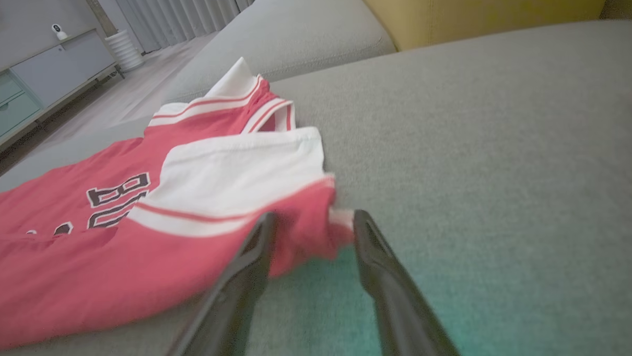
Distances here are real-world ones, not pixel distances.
spatial distance the spot at pixel (58, 90) to the spot at pixel (42, 188)	255.9 centimeters.
spatial distance the spot at pixel (223, 170) to the spot at pixel (34, 147)	253.8 centimeters.
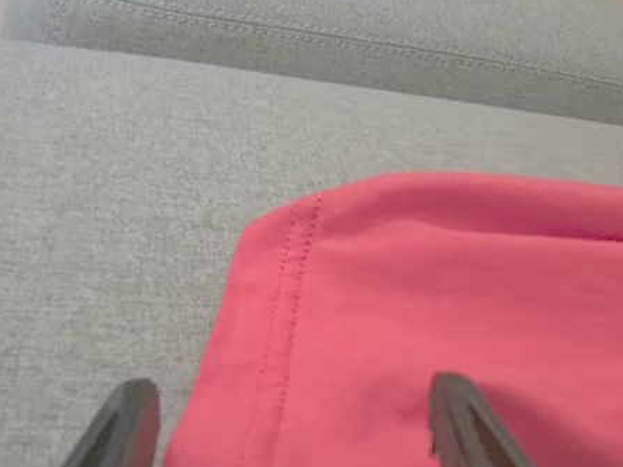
spatial distance the spot at pixel (454, 322) to the spot at pixel (222, 227)	7.8 centimeters.
spatial distance the spot at pixel (186, 80) to the spot at pixel (511, 415)	20.9 centimeters.
